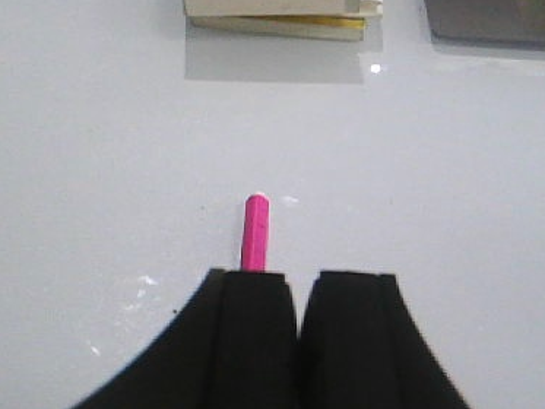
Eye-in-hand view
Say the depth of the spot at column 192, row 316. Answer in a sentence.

It's roughly 104 mm from the lens.

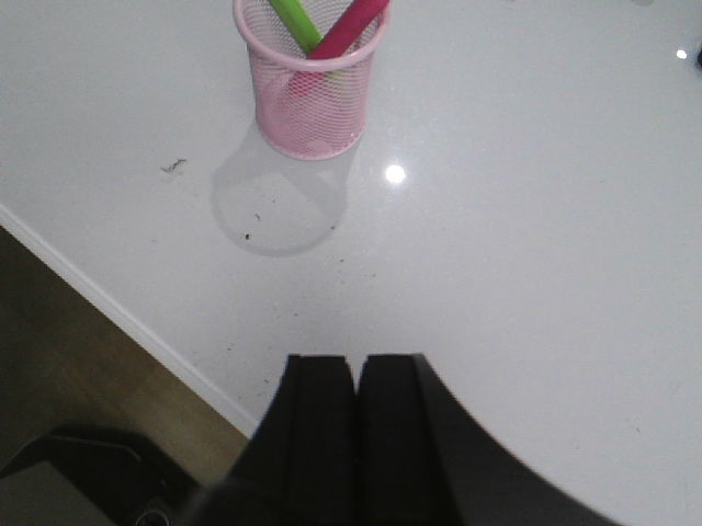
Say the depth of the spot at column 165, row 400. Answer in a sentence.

It's roughly 1030 mm from the lens.

